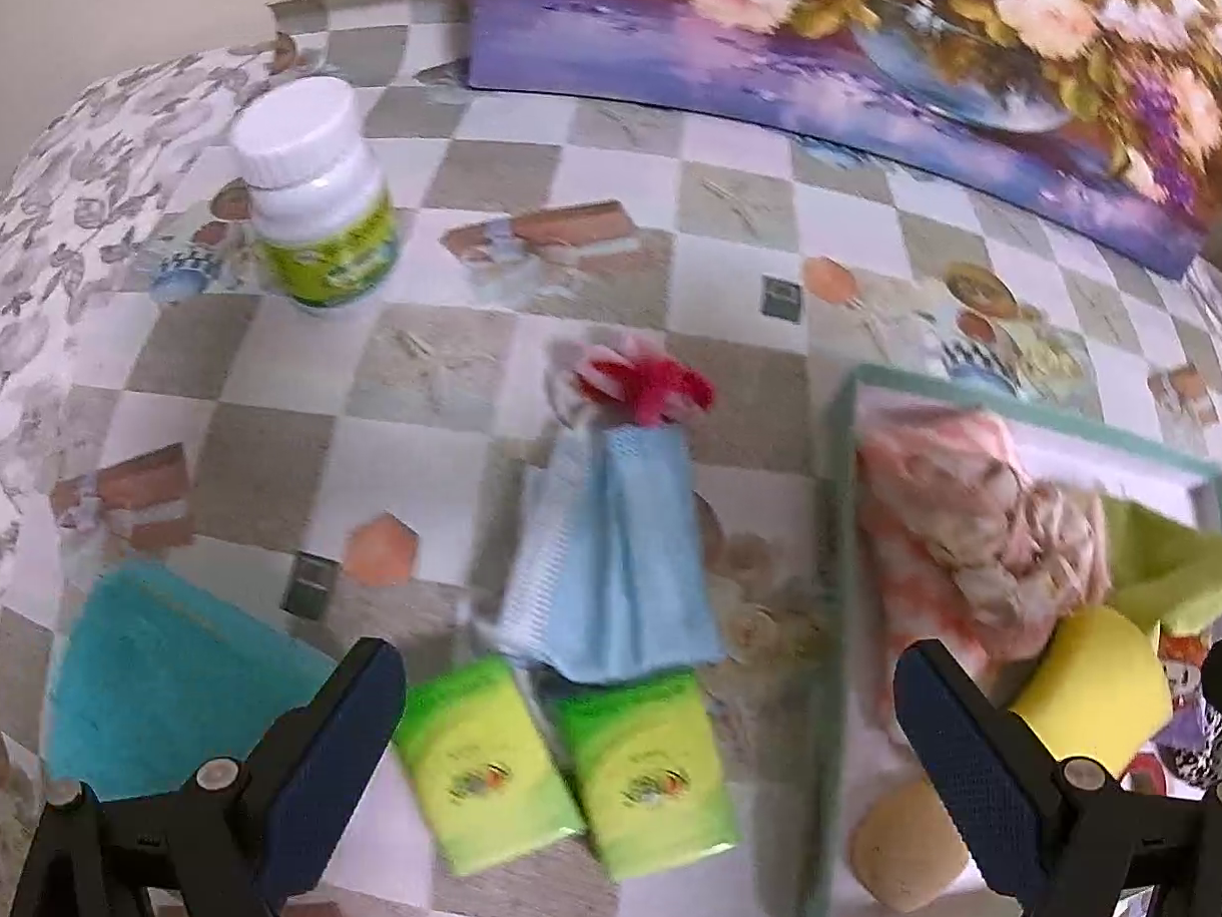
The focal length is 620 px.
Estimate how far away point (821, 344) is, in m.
0.277
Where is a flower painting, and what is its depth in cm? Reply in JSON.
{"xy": [1051, 58], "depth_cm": 26.5}
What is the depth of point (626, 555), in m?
0.207
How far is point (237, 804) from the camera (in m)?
0.059
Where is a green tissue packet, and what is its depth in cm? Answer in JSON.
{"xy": [495, 800], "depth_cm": 16.8}
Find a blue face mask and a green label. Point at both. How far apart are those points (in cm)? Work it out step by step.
Blue face mask: pixel (606, 600), depth ~ 20.1 cm
Green label: pixel (334, 271), depth ~ 21.8 cm
Gap across the image ~ 16.9 cm
Depth gap = 21.8 - 20.1 = 1.7 cm
Total distance = sqrt(gap across the image**2 + depth gap**2) = sqrt(16.9**2 + 1.7**2) = 17.0 cm
